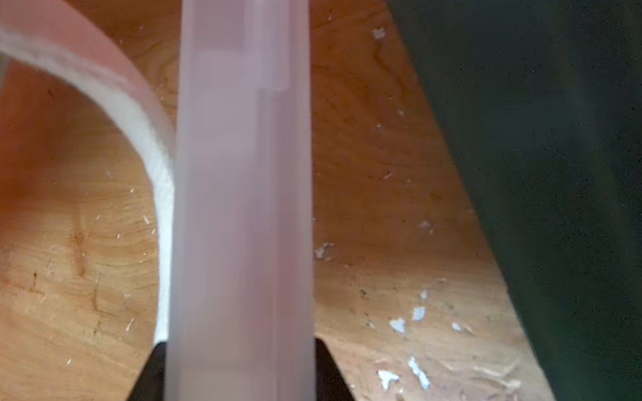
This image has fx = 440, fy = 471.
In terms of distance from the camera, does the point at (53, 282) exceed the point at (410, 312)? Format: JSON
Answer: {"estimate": true}
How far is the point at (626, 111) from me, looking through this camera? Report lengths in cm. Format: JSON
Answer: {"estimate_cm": 11.1}
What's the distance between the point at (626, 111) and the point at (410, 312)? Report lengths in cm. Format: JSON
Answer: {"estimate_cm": 7.8}
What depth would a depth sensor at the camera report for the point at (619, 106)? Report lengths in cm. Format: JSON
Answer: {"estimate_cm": 11.1}
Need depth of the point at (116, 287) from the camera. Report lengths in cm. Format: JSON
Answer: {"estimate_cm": 23.3}
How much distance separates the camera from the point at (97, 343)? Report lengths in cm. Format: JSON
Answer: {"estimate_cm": 24.4}
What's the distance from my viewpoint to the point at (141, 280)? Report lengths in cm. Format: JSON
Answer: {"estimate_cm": 22.2}
